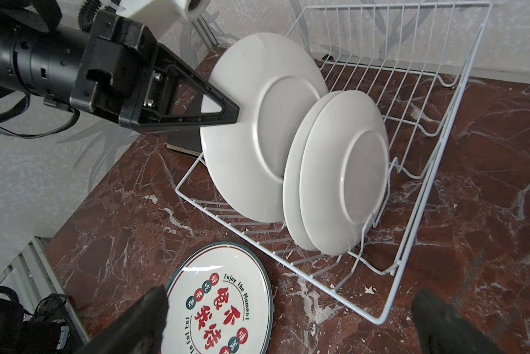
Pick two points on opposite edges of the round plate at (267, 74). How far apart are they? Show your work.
Physical span ~ 18.1 cm
Edge pixels: (228, 202), (284, 37)
Apparent span = sqrt((284 - 228)**2 + (202 - 37)**2) = 174 px
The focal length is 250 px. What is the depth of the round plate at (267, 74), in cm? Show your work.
Distance from the camera = focal length * physical span / apparent span = 250 * 18.1 / 174 = 26.0 cm
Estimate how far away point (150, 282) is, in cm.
46.1
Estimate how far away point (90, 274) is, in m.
0.52
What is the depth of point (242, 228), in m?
0.45
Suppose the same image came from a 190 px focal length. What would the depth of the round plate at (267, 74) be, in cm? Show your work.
Distance from the camera = focal length * physical span / apparent span = 190 * 18.1 / 174 = 19.8 cm
